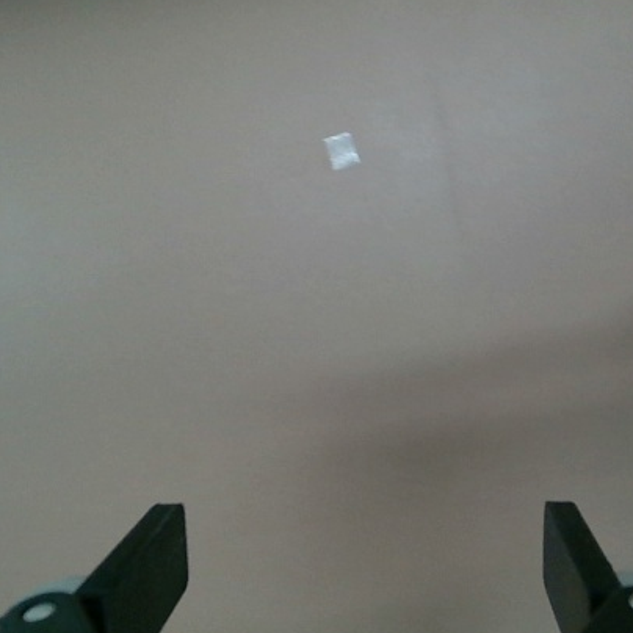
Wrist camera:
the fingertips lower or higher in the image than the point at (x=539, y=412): Lower
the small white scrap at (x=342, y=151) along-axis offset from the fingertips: 0.407 meters
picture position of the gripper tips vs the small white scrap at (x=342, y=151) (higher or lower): Lower
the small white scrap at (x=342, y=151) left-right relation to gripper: Left
